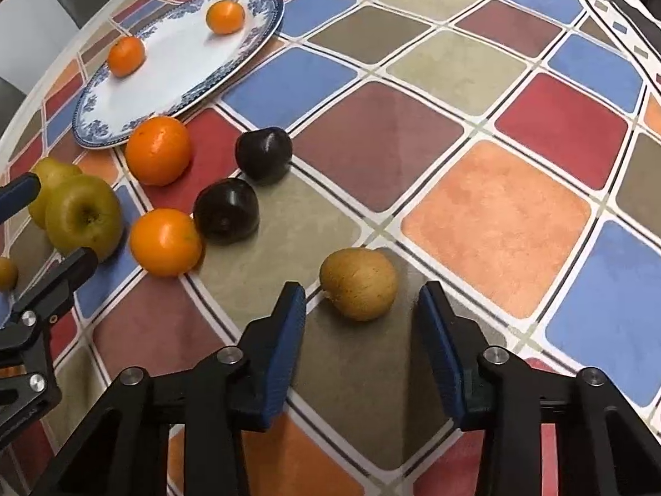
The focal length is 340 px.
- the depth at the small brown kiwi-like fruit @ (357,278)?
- Looks like 4.3 in.
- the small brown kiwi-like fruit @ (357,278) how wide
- I'd put it at 1.0 in.
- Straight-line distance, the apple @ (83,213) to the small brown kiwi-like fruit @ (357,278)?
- Best guess: 5.5 in.
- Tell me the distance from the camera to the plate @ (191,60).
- 9.5 in or so.
